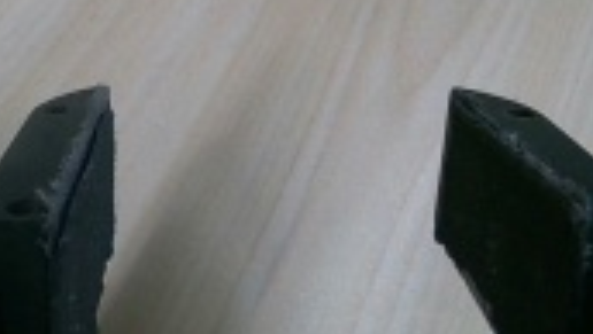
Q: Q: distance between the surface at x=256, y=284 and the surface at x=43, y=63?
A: About 60 millimeters.
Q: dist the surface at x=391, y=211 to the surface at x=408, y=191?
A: About 7 millimeters.
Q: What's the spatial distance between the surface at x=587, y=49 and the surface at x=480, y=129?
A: About 118 millimeters.
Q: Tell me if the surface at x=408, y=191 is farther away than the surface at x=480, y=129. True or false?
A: True.
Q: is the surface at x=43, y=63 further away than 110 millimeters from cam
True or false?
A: True.
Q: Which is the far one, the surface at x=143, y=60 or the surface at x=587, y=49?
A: The surface at x=587, y=49.
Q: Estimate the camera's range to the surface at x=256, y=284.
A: About 146 millimeters.
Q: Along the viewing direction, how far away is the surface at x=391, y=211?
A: About 161 millimeters.
